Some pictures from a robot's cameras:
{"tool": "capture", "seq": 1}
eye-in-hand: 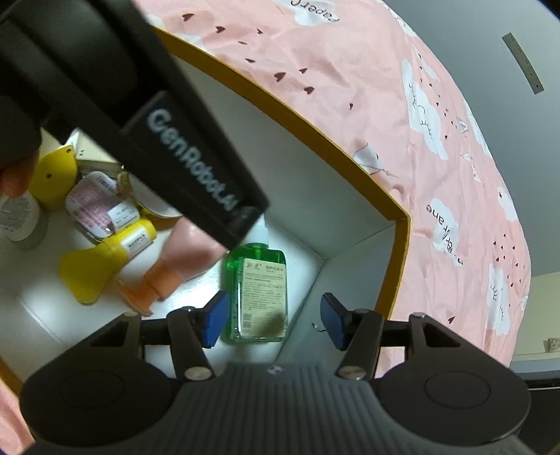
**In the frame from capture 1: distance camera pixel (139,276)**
7.2 inches

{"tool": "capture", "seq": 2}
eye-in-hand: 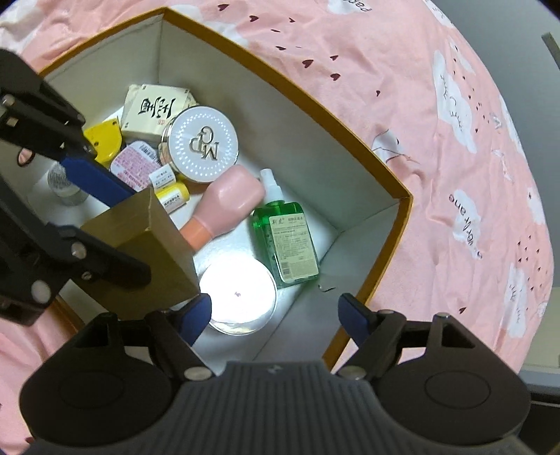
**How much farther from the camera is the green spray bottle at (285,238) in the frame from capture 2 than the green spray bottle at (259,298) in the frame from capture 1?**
1.6 inches

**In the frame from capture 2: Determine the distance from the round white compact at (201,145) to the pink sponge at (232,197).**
2.2 inches

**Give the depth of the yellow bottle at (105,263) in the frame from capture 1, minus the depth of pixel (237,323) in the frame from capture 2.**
-1.8 inches

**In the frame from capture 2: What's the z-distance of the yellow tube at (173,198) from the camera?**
8.4 inches

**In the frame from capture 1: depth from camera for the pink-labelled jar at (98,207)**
6.6 inches

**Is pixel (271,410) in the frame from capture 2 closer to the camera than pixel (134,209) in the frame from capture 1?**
Yes

